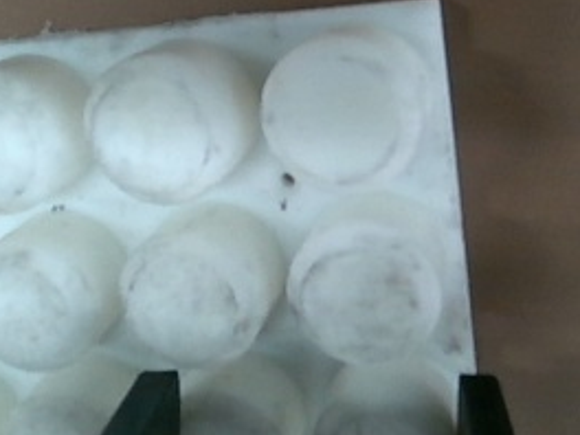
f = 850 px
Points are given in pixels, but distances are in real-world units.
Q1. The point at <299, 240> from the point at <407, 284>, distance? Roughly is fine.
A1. 2 cm

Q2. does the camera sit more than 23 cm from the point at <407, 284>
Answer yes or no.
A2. No

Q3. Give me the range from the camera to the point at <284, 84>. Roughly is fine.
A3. 13 cm

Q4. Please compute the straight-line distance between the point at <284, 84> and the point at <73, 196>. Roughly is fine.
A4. 5 cm

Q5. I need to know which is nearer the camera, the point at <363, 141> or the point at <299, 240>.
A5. The point at <363, 141>

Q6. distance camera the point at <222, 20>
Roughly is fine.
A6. 14 cm

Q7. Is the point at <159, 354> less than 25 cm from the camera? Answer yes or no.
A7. Yes

